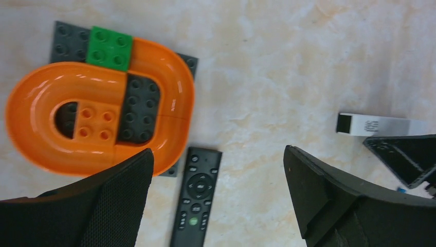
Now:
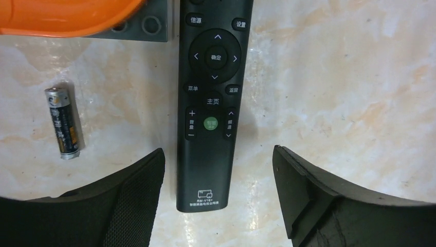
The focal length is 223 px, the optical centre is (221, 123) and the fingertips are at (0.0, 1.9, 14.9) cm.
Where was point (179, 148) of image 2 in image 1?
[173, 234]
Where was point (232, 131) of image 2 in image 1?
[205, 226]
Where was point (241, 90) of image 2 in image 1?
[212, 202]
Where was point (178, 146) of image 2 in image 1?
[172, 233]
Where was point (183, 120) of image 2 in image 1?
[178, 218]
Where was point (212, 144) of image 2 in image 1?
[192, 233]
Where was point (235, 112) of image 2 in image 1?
[207, 215]
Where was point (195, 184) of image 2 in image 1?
out of view
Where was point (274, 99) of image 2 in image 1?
[230, 206]
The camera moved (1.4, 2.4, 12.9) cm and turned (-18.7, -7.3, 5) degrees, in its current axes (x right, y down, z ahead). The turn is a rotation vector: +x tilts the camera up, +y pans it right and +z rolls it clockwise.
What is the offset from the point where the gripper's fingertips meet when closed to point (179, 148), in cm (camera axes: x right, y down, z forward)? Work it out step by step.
Match in image 1: (173, 234)
Lens distortion: small
Without the rotation = (173, 234) rotated by (18.7, 7.3, -5) degrees = (211, 154)
Disparity in x = 211 − 179 = 32 px
Pixels from centre = 211 − 221 = -10 px
Depth = (focal length × move right − pixels from centre × move ahead) / disparity = (223 × 1.4 − (-10) × 12.9) / 32 = (312.2 − (-129)) / 32 = 441.2 / 32 = 13.8 cm
Right of the camera = (x − centre x) × depth / focal length = (179 − 221) × 13.8 / 223 = -2.6 cm
Down from the camera = (y − centre y) × depth / focal length = (148 − 123) × 13.8 / 223 = 1.5 cm
Offset = (right, down, depth) − fingertips = (-2.6, 1.5, 13.8) − (0.0, 1.9, 14.9) = (-2.6, -0.4, -1.1) cm
If I closed now, would that point be between the fingertips? maybe
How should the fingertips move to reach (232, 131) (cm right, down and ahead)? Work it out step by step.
Match in image 1: (205, 226)
Lens distortion: small
Without the rotation = (205, 226) rotated by (18.7, 7.3, -5) degrees = (239, 147)
Disparity in y = 147 − 131 = 16 px
Pixels from centre = 147 − 123 = 24 px
Depth = (focal length × move down − pixels from centre × move ahead) / disparity = (223 × 2.4 − 24 × 12.9) / 16 = (535.2 − 309.6) / 16 = 225.6 / 16 = 14.1 cm
Right of the camera = (x − centre x) × depth / focal length = (232 − 221) × 14.1 / 223 = 0.7 cm
Down from the camera = (y − centre y) × depth / focal length = (131 − 123) × 14.1 / 223 = 0.5 cm
Offset = (right, down, depth) − fingertips = (0.7, 0.5, 14.1) − (0.0, 1.9, 14.9) = (0.7, -1.4, -0.8) cm
If I closed now, would that point be between the fingertips? maybe
